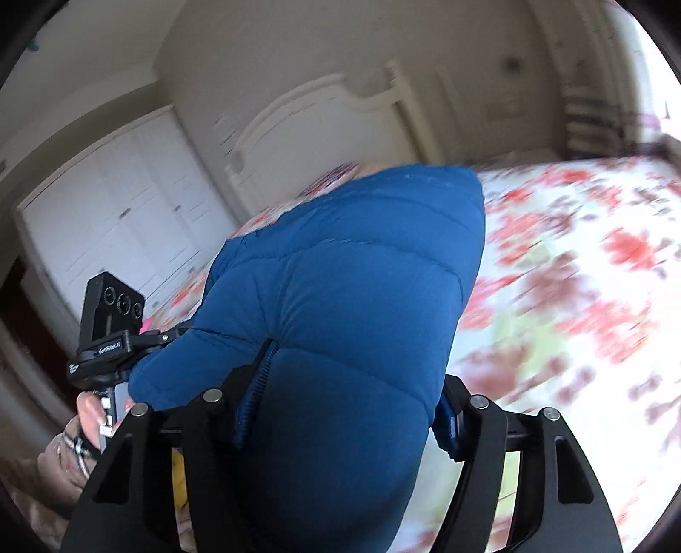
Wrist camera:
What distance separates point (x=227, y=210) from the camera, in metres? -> Somewhere near 2.144 m.
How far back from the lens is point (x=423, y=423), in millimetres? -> About 72 mm from the camera.
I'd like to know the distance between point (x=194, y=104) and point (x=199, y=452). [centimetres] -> 234.8 cm
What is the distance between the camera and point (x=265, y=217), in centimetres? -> 66.4 cm or so.
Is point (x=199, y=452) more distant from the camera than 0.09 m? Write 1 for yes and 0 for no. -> 0
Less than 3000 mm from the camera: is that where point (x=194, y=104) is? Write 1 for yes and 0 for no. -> 1
